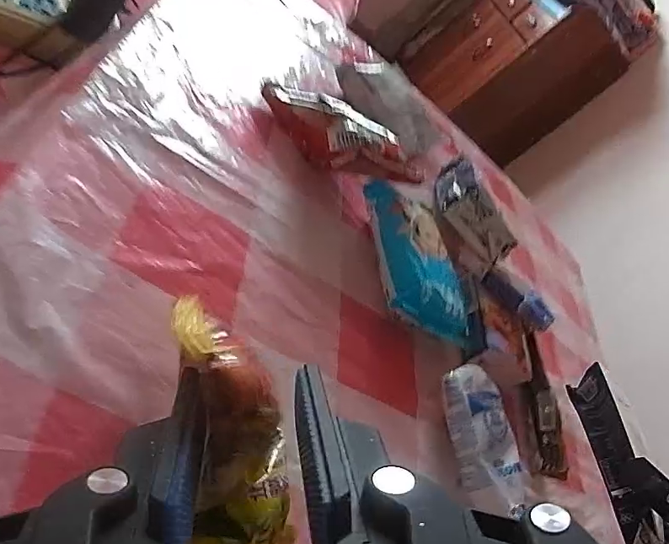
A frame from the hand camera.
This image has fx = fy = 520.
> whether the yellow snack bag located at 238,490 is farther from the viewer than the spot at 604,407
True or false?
false
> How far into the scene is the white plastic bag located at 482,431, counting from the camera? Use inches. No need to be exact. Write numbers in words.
ten inches
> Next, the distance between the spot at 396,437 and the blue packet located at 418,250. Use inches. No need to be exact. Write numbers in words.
four inches
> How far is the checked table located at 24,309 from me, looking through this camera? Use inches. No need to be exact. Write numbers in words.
six inches
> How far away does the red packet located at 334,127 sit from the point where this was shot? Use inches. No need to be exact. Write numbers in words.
eleven inches
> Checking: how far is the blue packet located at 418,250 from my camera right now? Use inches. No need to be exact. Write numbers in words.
eleven inches
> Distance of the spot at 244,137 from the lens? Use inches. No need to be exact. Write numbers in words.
eleven inches
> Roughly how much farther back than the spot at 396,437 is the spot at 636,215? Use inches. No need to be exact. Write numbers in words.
thirty-seven inches
